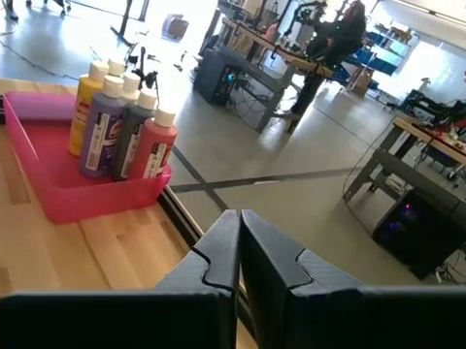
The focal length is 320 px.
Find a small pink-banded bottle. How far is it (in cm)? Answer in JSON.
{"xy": [157, 136], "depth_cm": 44.0}
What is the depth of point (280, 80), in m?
3.219
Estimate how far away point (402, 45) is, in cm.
474.1
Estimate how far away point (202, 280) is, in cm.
6.1
